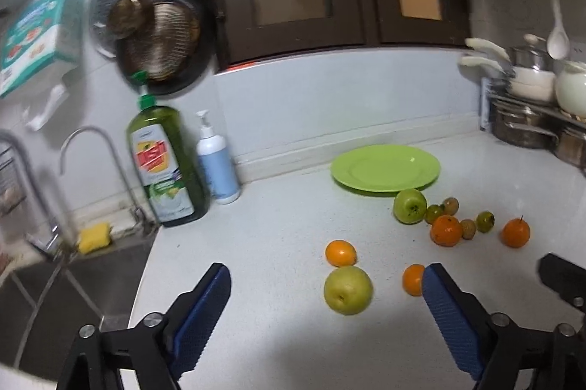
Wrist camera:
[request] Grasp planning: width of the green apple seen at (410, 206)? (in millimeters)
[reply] My estimate is 50 millimeters.
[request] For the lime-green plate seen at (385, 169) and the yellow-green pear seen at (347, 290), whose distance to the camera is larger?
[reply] The lime-green plate is deeper.
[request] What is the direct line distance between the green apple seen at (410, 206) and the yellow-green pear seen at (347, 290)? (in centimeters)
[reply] Best guess: 17 centimeters.
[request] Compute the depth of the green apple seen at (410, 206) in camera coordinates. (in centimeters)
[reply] I'd estimate 36 centimeters.
